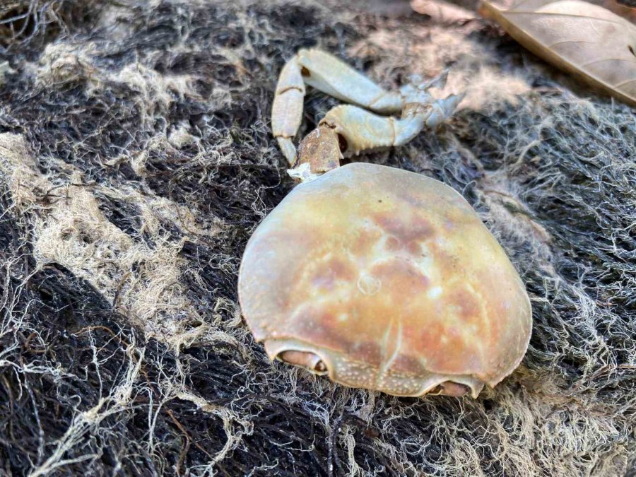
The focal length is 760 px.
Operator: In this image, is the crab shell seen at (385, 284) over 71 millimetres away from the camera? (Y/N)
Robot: Y
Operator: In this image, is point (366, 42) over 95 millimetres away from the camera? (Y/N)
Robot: Y
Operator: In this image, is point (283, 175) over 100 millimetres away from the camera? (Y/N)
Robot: Y
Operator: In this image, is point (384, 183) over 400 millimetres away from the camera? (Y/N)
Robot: N
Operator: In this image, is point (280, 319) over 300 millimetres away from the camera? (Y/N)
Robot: N
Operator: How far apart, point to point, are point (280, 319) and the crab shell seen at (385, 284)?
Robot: About 0.8 inches, straight-line.
